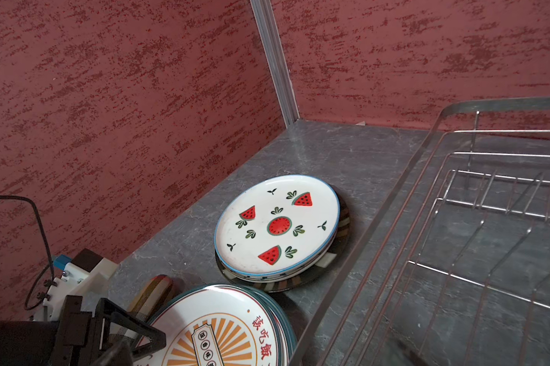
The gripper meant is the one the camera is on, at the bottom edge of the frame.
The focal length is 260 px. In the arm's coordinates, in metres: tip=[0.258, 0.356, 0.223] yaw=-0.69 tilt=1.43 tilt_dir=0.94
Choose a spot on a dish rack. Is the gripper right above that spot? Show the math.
Dish rack: at (481, 270)
Going straight down, the gripper lands: below the picture
Gap right in the picture: about 0.196 m
Gap up in the picture: about 0.145 m
Picture right, in the arm's axes = (cos(yaw), sin(yaw)) = (cos(-0.69), sin(-0.69)) = (0.771, -0.637)
Picture up, in the arm's axes = (-sin(yaw), cos(yaw)) = (0.637, 0.771)
Move = gap right * picture right + gap up * picture up = 0.196 * (0.771, -0.637) + 0.145 * (0.637, 0.771) = (0.243, -0.013) m
Goal = tip + move = (0.258, 0.356) + (0.243, -0.013) = (0.501, 0.343) m
Length of the move = sqrt(0.243^2 + (-0.013)^2) = 0.243 m
Lined up (within 0.02 m)? 0.243 >= 0.02, so no
